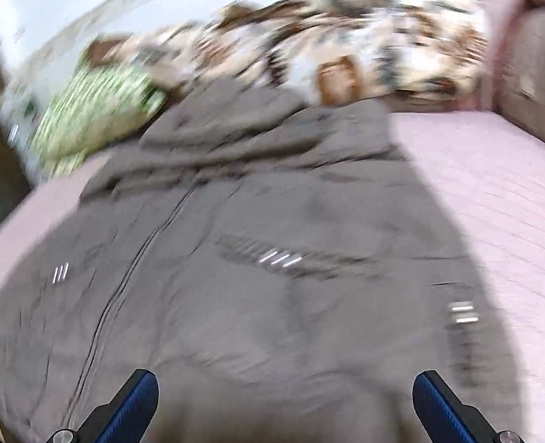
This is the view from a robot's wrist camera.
Seen from the camera, which is farther off, pixel x=515, y=189 or pixel x=496, y=248?
pixel x=515, y=189
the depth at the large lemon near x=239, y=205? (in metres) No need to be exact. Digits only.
Large lemon not found.
For the log: distance between pixel x=338, y=218 and the jacket near x=240, y=287? (in metres) No need to be exact. Digits only.
0.10
Is pixel x=321, y=311 at less than 0.3 metres from the camera? Return a boolean.
True
